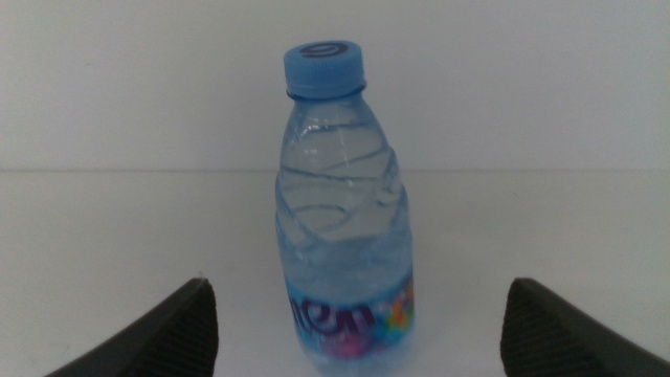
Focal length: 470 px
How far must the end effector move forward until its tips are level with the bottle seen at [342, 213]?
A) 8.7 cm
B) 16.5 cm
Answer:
A
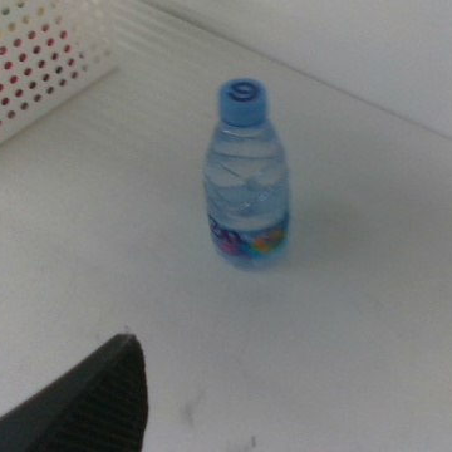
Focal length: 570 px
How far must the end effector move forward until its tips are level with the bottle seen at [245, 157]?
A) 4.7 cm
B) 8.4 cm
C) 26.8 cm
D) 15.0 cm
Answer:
C
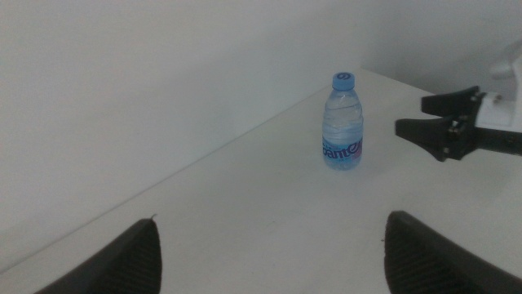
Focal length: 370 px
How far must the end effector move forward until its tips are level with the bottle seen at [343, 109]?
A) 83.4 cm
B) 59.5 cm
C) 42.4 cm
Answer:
C
